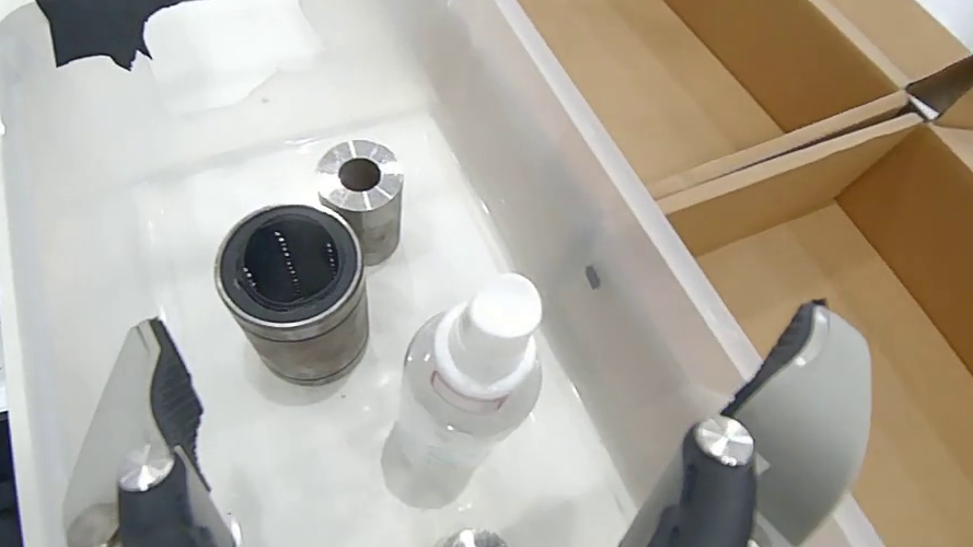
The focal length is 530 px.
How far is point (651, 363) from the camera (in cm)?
18.9
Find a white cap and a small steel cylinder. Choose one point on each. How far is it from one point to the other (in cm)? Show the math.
White cap: pixel (483, 349), depth ~ 10.9 cm
Small steel cylinder: pixel (288, 272), depth ~ 21.4 cm
Difference in the image plane ~ 7.6 cm
Depth difference = 21.4 - 10.9 = 10.5 cm
Total distance = sqrt(difference in the image plane**2 + depth difference**2) = sqrt(7.6**2 + 10.5**2) = 13.0 cm
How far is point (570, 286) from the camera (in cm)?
22.6
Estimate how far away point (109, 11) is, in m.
0.192
